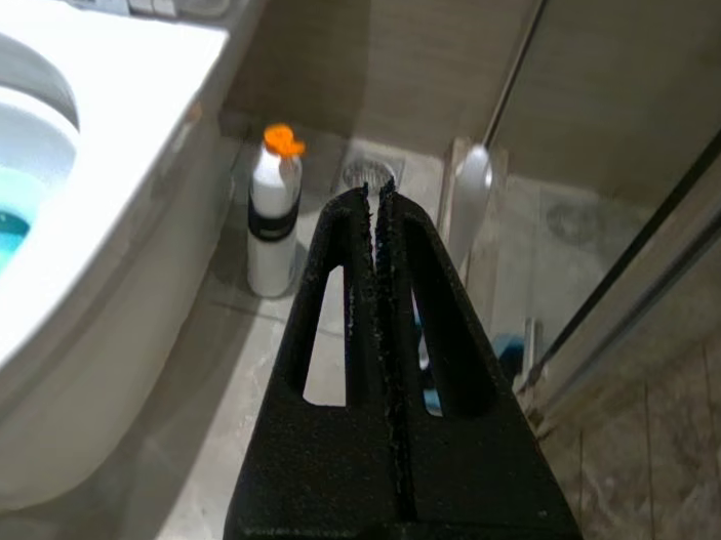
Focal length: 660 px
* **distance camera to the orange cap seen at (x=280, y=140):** 27.0 inches.
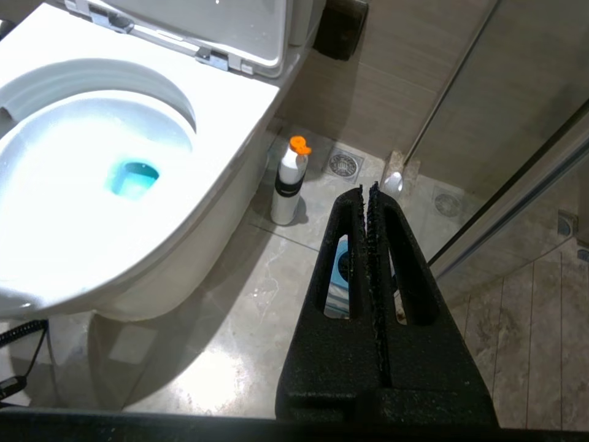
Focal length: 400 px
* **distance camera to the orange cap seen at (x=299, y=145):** 31.3 inches.
